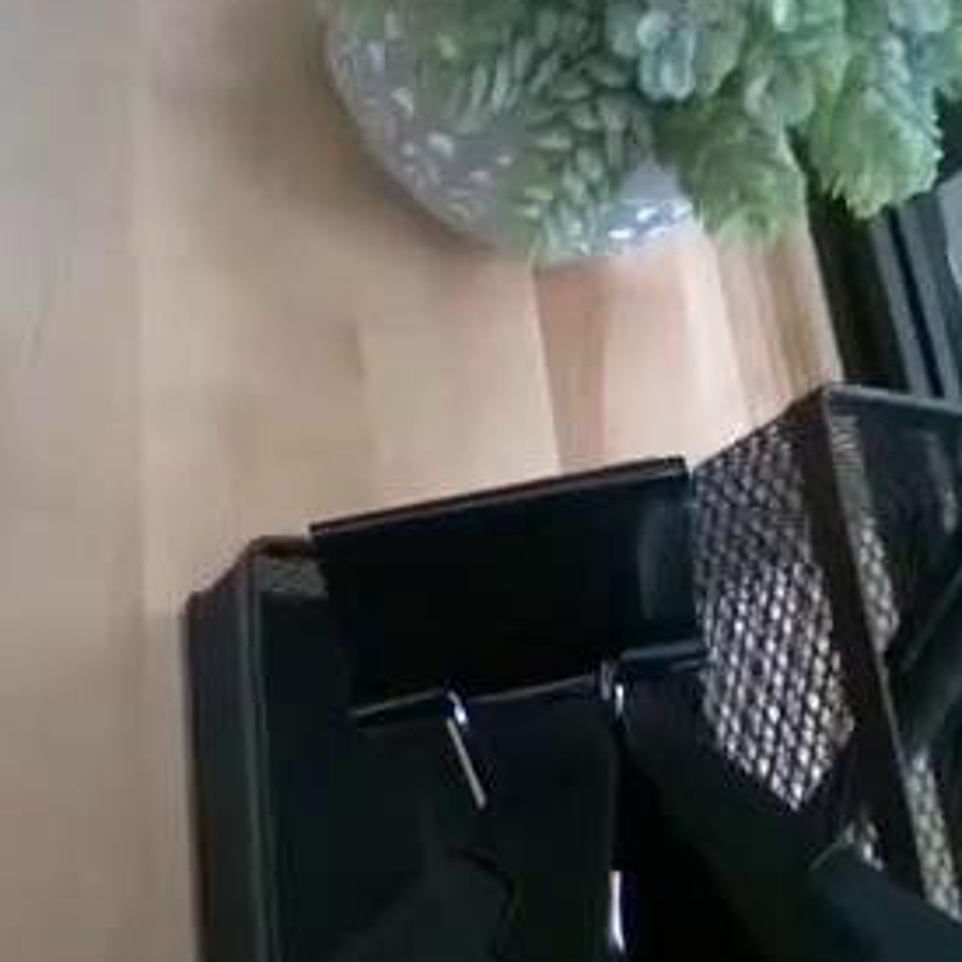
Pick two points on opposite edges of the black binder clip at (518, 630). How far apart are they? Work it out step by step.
True size ≈ 3.4 cm
Endpoints: (352, 664), (691, 596)
Apparent size = √((691 - 352)² + (664 - 596)²) = 346 px
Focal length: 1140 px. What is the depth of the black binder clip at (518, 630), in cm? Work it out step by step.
Distance from the camera = focal length · true size / apparent size = 1140 · 3.4 / 346 = 11.2 cm
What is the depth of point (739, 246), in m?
0.295
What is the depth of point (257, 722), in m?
0.162
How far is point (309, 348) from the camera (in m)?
0.215
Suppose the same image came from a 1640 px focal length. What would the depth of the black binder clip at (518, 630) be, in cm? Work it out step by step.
Distance from the camera = focal length · true size / apparent size = 1640 · 3.4 / 346 = 16.1 cm
